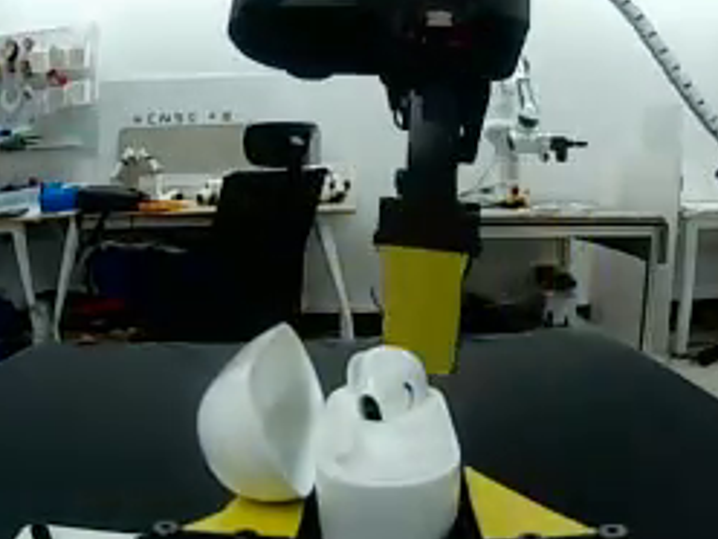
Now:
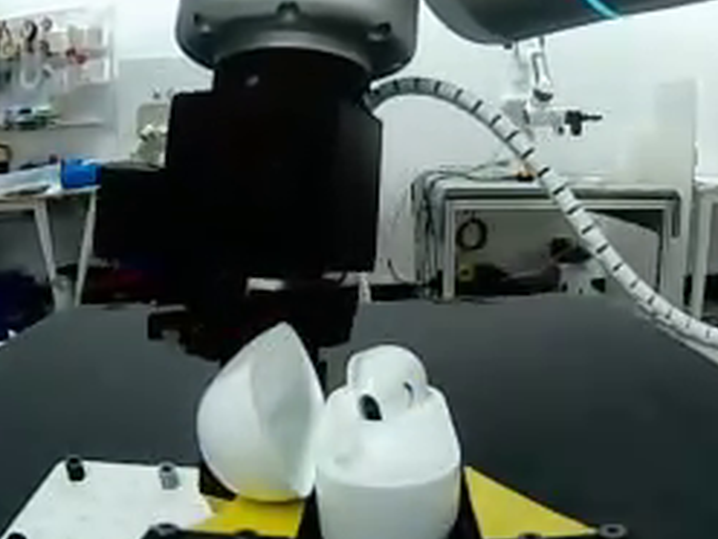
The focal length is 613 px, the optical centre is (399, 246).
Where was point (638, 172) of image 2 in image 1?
[624, 199]
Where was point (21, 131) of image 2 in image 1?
[1, 153]
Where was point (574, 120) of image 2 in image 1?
[559, 146]
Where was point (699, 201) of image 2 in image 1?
[684, 227]
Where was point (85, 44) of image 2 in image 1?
[66, 66]
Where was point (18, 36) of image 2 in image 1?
[0, 55]
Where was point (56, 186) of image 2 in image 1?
[35, 210]
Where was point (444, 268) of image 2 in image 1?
hidden
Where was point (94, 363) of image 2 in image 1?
[65, 407]
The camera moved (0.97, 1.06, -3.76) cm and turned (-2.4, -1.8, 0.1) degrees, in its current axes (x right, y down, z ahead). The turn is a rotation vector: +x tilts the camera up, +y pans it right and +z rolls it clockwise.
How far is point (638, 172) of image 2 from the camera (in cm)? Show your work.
Same point in image 1: (624, 199)
Lens distortion: too large to triangulate
Estimated depth: about 292.3 cm
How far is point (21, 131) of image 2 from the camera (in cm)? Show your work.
Same point in image 1: (1, 153)
Lens distortion: too large to triangulate
Estimated depth: about 295.5 cm
